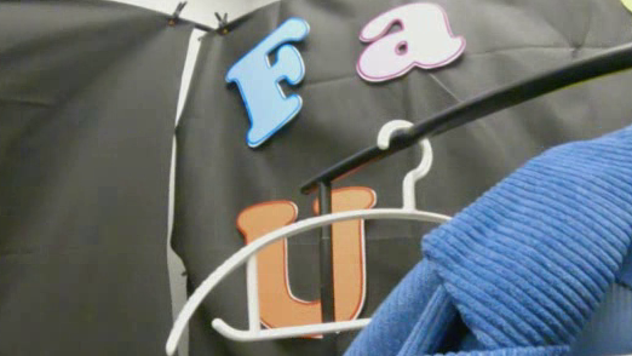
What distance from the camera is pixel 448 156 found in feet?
1.93

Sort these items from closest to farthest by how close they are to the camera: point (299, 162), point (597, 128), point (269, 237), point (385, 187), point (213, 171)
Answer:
point (269, 237), point (597, 128), point (385, 187), point (299, 162), point (213, 171)

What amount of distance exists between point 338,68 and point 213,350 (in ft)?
2.25

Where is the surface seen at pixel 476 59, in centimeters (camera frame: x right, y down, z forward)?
(26.1, -25.1, 61.5)

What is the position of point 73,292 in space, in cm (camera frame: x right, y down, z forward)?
(-47.3, 19.9, 60.5)

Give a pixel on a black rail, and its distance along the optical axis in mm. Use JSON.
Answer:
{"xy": [558, 75], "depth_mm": 184}

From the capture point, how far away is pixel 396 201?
0.61 metres

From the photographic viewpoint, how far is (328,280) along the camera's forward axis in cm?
41.5

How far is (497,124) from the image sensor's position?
0.56 m

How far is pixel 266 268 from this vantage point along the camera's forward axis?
692mm

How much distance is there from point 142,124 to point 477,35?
711 millimetres

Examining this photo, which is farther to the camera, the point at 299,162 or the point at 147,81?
the point at 147,81

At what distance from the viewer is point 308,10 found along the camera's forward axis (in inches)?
33.81

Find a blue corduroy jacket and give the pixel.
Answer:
[570,348]

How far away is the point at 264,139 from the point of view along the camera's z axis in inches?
30.78

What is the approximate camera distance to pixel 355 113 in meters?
0.70

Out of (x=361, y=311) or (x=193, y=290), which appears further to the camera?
(x=193, y=290)

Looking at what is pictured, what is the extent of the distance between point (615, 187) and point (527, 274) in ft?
0.17

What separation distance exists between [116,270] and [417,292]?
713 millimetres
